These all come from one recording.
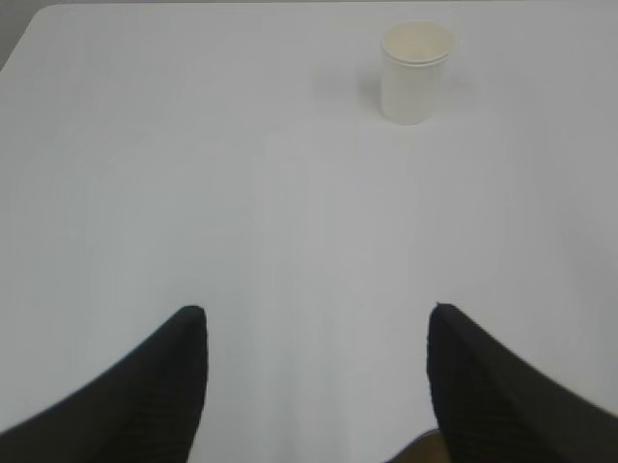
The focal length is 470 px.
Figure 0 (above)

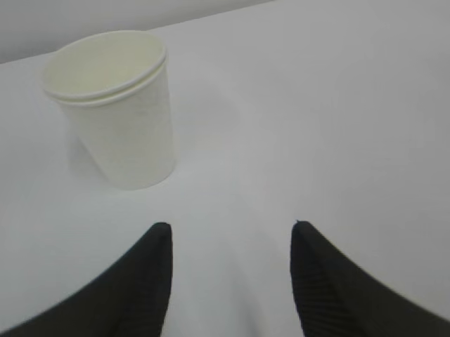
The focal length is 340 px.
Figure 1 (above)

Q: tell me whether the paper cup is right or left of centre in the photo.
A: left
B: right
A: A
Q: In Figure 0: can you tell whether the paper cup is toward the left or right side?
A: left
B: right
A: B
